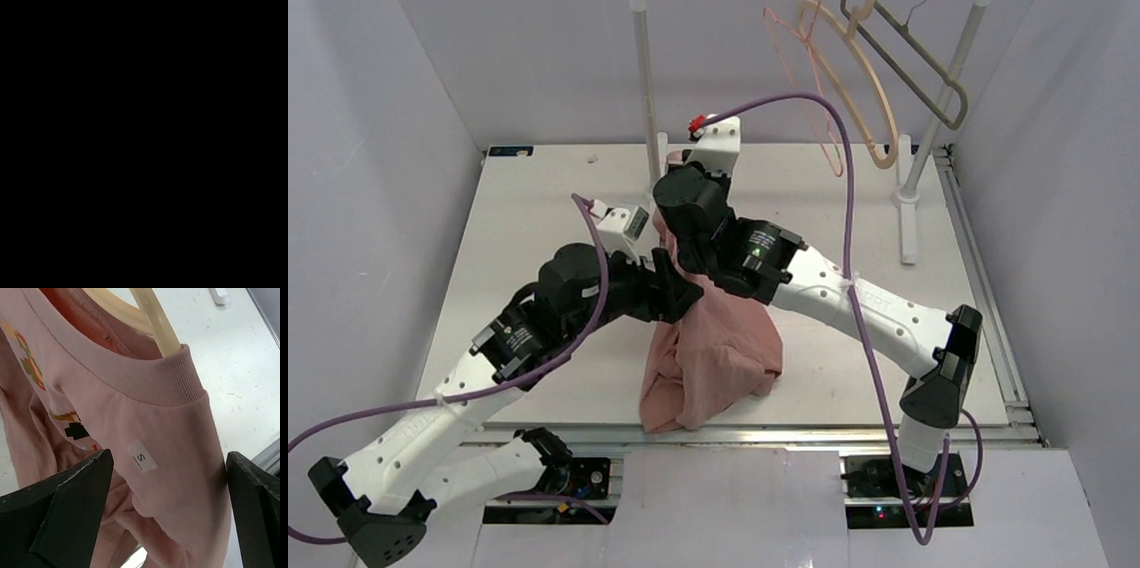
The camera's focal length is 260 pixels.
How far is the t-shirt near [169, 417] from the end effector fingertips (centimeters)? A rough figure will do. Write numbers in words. three centimetres
